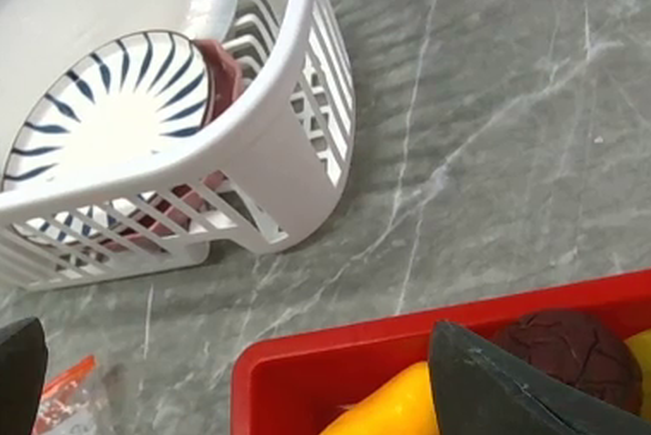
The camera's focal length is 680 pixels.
How far must I push the gripper forward so the fingertips line up with the red tray @ [291, 380]?

112 millimetres

Gripper tips nearest to the white basket @ [280, 147] or the food @ [565, 344]?

The food

Which way is the red tray @ [291, 380] from the fingertips, left or right, and how far?

24 millimetres to the right

